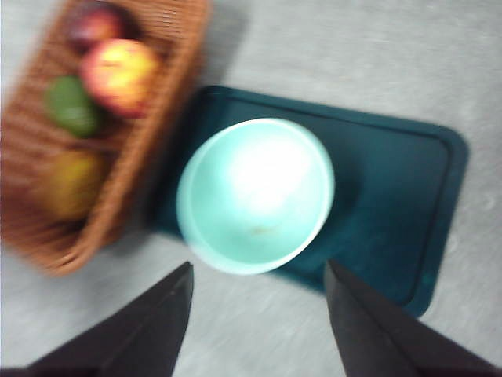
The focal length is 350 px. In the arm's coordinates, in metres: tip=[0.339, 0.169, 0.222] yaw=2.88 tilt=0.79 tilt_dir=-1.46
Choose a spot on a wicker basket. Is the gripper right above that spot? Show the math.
Wicker basket: at (101, 133)
Going straight down, the gripper lands at: (336, 300)
Gap right in the image ≈ -0.238 m
Gap up in the image ≈ 0.177 m
Image right, in the arm's axes = (cos(yaw), sin(yaw)) = (cos(2.88), sin(2.88)) = (-0.966, 0.259)
Image up, in the arm's axes = (-sin(yaw), cos(yaw)) = (-0.259, -0.966)
Move = gap right · image right + gap up · image up = -0.238 · (-0.966, 0.259) + 0.177 · (-0.259, -0.966) = (0.184, -0.233) m
Goal = tip + move = (0.339, 0.169) + (0.184, -0.233) = (0.523, -0.064) m
Length of the move = √(0.184² + (-0.233)²) = 0.297 m
Lined up (within 0.02 m)? 0.297 ≥ 0.02, so no
